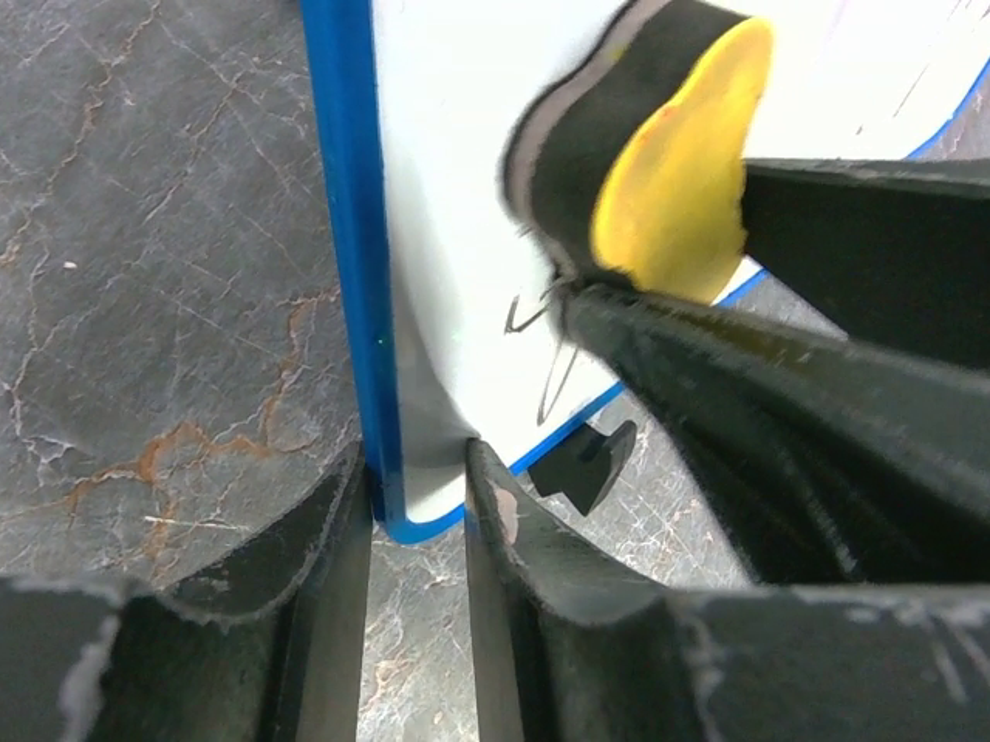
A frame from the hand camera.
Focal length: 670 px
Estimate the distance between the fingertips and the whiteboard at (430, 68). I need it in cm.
Around 9.1 cm, I'd say.
